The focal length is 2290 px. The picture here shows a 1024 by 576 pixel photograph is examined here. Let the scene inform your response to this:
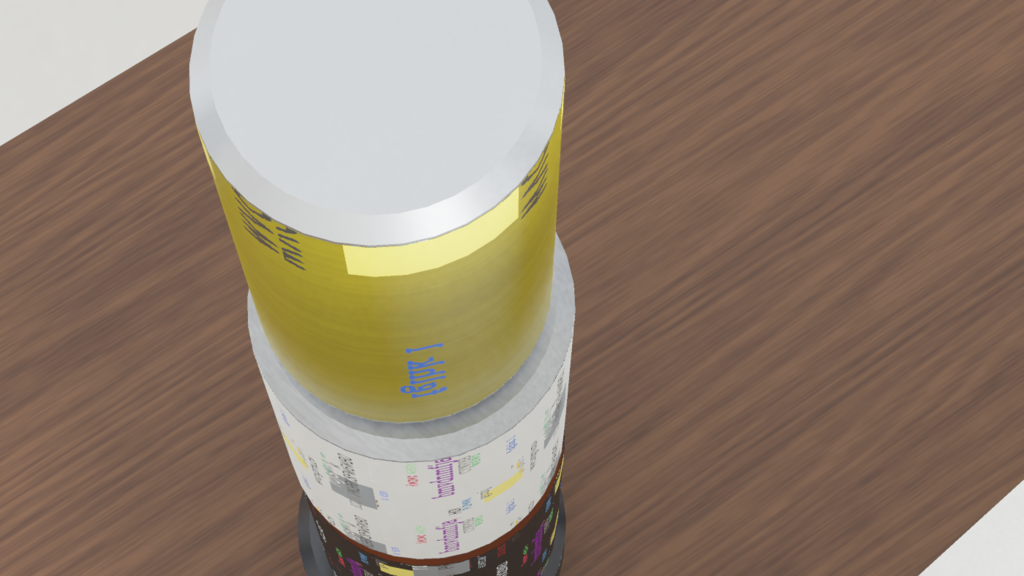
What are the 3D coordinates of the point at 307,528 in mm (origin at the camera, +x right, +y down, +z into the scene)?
(-64, 76, 722)

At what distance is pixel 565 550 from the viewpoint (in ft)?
2.477

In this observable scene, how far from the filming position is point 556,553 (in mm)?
722

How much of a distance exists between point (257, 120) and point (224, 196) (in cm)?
2.4

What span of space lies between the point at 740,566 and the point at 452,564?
0.555 ft

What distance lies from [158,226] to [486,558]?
0.229 meters

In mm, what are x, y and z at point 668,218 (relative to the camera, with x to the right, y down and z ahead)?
(54, -24, 793)

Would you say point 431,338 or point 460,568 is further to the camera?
point 460,568

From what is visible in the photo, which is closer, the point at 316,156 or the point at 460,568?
the point at 316,156

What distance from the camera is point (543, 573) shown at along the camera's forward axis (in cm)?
71.8

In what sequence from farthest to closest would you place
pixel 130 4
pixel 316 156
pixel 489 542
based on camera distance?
pixel 130 4, pixel 489 542, pixel 316 156

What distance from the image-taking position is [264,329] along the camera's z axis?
49.6 centimetres

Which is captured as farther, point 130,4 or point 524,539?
point 130,4

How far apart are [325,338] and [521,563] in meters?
0.220

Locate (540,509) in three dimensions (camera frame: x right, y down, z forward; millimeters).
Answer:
(8, 60, 616)

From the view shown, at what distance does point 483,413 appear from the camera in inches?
19.90

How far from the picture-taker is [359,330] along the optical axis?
0.439 m

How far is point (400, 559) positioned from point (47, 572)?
7.44 inches

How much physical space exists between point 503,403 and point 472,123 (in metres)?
0.123

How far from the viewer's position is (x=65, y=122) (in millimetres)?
804

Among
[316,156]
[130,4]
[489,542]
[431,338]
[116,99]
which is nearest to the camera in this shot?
[316,156]

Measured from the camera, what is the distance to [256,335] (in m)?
0.514

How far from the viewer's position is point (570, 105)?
807 mm
